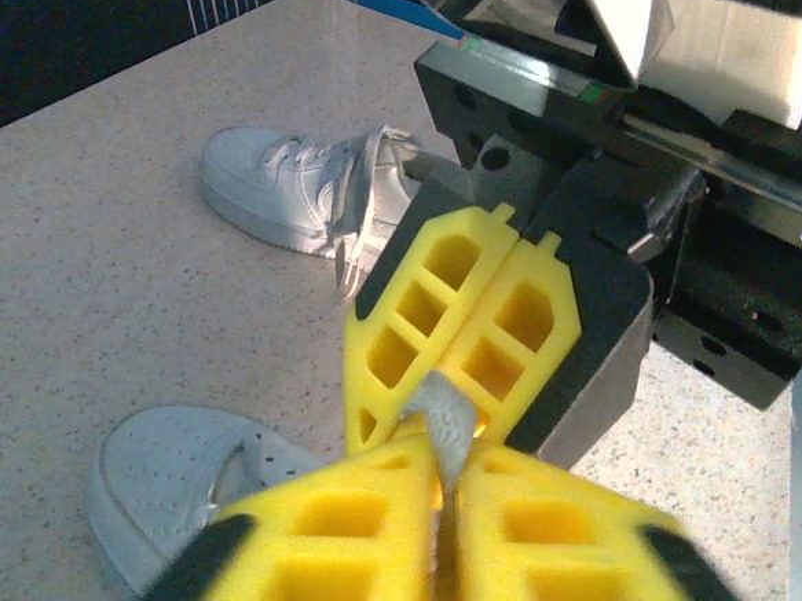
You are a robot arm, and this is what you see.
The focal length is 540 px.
Distance from the claw tips to the pale grey shoe located at (172, 464) is estimated at 21.3 centimetres.
